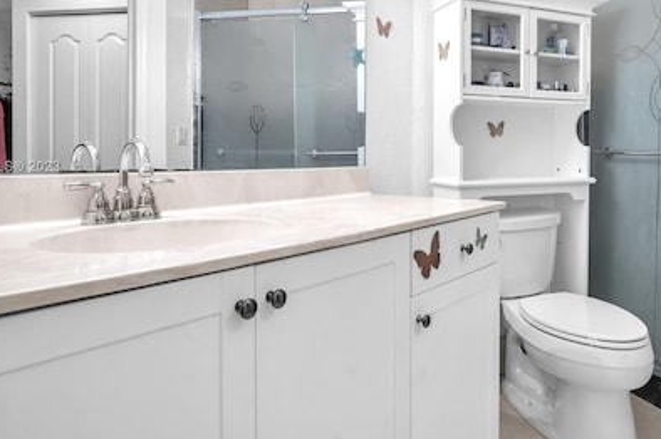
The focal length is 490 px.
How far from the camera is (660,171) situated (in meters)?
1.89

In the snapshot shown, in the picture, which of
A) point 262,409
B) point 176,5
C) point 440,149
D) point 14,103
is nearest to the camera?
point 262,409

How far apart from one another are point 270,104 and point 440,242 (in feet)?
2.44

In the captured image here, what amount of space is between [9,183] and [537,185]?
1.64 meters

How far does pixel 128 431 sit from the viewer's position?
68 cm

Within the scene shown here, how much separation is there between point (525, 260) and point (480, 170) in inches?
15.9

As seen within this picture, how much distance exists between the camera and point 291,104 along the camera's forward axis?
63.6 inches

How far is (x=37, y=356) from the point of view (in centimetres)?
60

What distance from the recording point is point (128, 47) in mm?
1230

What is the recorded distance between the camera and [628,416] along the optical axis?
4.95 feet

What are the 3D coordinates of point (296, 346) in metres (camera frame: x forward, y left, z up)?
(0.85, 0.05, -0.21)

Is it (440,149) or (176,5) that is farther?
(440,149)

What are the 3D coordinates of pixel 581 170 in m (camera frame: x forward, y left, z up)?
(1.93, -1.04, 0.20)

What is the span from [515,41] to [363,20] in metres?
0.60

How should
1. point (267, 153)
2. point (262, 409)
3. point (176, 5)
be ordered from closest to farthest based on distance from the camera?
1. point (262, 409)
2. point (176, 5)
3. point (267, 153)

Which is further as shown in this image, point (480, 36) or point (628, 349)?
point (480, 36)

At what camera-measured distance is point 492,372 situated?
1.35m

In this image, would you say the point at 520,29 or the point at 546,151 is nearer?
the point at 520,29

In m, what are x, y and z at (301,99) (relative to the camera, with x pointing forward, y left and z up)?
(1.64, 0.09, 0.41)

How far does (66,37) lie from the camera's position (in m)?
1.14

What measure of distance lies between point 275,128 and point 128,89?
46cm

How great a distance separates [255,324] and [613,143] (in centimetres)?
194

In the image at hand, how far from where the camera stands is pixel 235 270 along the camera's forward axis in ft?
2.49
